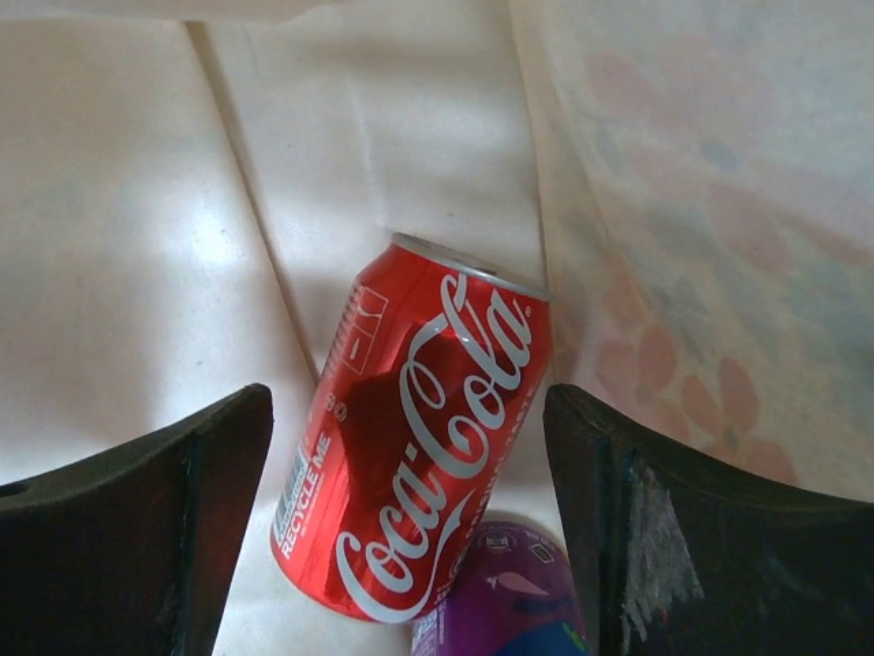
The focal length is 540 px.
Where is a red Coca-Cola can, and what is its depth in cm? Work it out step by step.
Pixel: (424, 458)
Endpoints: (312, 402), (500, 468)
Size in pixels = √((500 − 312)² + (468 − 402)²) = 199 px
Actual size ≈ 6.0 cm
Distance = focal length × actual size / size in pixels = 540 × 6.0 / 199 = 16.3 cm
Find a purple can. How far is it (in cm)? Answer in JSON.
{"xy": [507, 608], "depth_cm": 16.8}
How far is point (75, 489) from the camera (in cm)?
7.3
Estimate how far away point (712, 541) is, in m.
0.07
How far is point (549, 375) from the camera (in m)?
0.21
